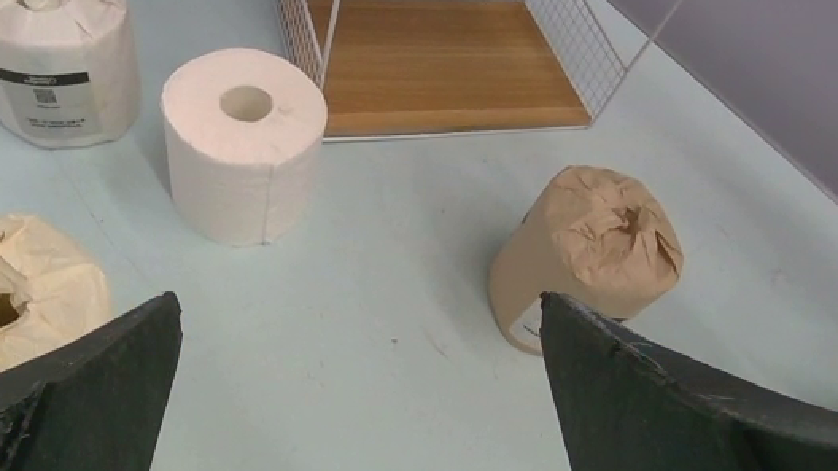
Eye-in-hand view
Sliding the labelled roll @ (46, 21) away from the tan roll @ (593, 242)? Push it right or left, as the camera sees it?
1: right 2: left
2
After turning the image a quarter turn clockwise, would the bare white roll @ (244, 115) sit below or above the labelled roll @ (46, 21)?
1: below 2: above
1
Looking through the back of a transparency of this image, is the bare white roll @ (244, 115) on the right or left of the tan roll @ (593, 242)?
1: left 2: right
2
